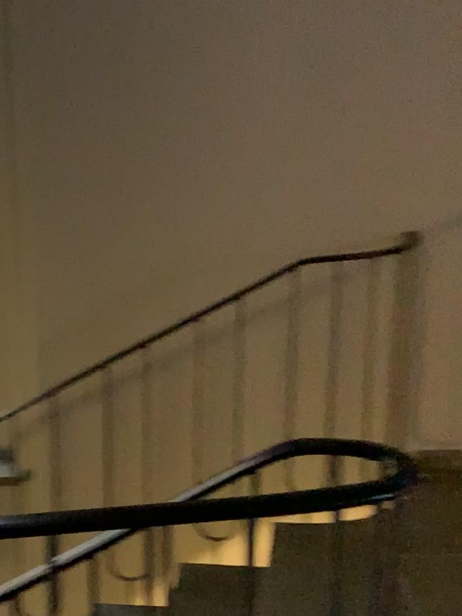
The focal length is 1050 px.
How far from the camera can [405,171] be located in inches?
147

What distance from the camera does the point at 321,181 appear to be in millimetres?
3717

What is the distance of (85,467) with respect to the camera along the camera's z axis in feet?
12.6

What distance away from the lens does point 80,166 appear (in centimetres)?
363

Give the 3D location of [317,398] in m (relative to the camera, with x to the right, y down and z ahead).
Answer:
(0.32, 0.33, 3.88)

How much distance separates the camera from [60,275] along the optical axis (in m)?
3.71

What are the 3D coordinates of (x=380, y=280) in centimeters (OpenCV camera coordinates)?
(54, -10, 383)

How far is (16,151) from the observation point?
3618mm

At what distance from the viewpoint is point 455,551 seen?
3.33 m

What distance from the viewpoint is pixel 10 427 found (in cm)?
387

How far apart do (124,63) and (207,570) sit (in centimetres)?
173

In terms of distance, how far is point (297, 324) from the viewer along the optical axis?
3.84 metres

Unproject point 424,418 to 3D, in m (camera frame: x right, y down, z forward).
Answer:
(0.73, 0.41, 3.96)
